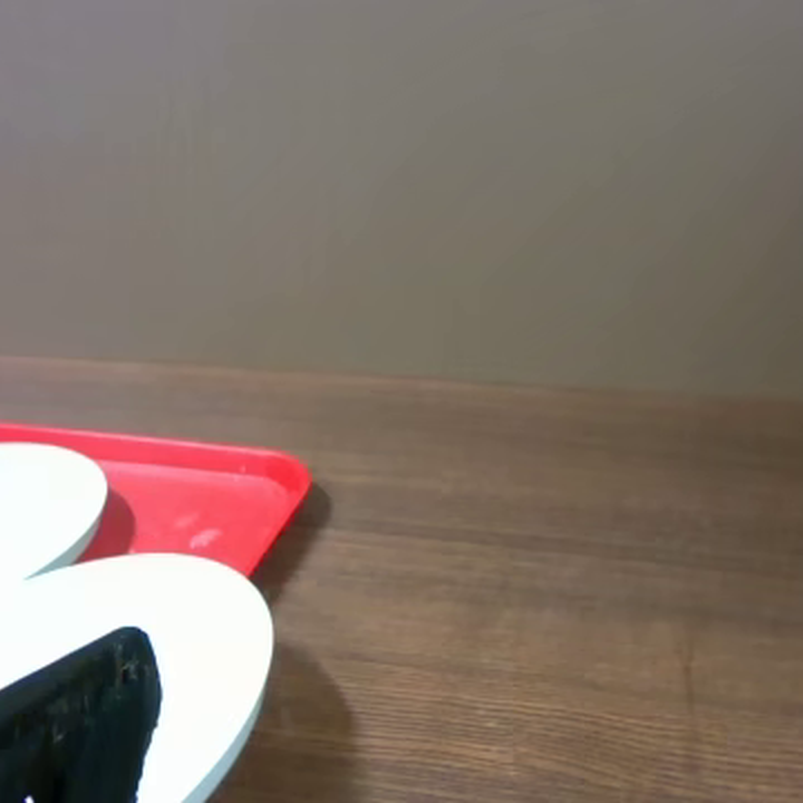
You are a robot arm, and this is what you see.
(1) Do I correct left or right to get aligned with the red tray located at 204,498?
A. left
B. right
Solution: A
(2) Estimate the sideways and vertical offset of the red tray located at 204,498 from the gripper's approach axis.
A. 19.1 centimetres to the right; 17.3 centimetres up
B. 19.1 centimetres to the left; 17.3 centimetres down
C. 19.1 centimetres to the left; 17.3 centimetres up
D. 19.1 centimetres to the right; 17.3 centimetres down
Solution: B
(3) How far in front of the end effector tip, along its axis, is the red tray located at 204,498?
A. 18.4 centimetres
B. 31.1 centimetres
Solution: B
